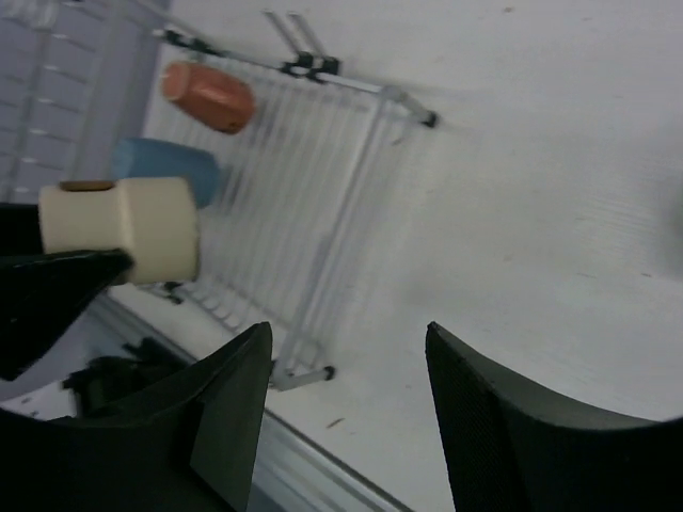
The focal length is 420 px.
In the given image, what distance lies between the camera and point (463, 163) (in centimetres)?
40.6

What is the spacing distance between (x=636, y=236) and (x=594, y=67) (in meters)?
0.15

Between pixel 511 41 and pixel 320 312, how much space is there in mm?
339

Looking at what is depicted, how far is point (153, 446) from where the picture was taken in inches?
2.57

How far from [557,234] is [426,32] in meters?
0.25

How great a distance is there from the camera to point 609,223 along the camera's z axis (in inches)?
13.31

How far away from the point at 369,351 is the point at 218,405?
374 millimetres

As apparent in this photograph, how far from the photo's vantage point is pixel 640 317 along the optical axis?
1.064ft

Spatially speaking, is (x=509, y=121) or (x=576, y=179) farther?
(x=509, y=121)

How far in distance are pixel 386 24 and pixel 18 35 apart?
52.2cm

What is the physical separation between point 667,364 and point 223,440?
0.35 meters

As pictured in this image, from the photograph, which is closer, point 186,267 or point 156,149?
point 186,267

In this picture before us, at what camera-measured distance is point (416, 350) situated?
16.76 inches

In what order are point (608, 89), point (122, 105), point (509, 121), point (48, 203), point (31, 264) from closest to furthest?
1. point (31, 264)
2. point (48, 203)
3. point (608, 89)
4. point (509, 121)
5. point (122, 105)

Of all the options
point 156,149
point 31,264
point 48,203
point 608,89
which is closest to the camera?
point 31,264

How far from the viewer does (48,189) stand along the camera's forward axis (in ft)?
0.80

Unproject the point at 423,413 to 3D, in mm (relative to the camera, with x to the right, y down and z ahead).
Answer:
(73, 151, 419)

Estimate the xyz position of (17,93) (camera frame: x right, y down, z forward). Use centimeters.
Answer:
(-48.0, -24.5, 59.9)

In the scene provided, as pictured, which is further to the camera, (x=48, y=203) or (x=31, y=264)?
(x=48, y=203)

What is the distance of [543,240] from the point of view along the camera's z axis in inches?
14.37

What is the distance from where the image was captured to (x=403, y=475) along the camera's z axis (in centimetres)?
42.8

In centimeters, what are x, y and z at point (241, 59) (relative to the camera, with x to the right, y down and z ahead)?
(-12.6, -23.6, 48.4)

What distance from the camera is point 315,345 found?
0.50m
